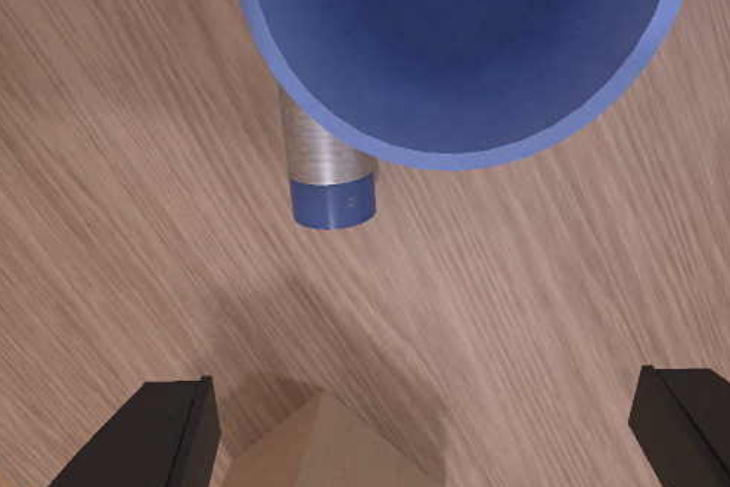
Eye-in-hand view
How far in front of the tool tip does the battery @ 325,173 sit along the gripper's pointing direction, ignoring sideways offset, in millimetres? 101 mm
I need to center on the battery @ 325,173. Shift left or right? left
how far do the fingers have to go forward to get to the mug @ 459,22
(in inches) 4.6 in
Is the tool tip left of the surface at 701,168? yes
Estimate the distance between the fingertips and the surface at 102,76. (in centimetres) 16.5 cm
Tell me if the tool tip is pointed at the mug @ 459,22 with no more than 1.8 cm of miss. no
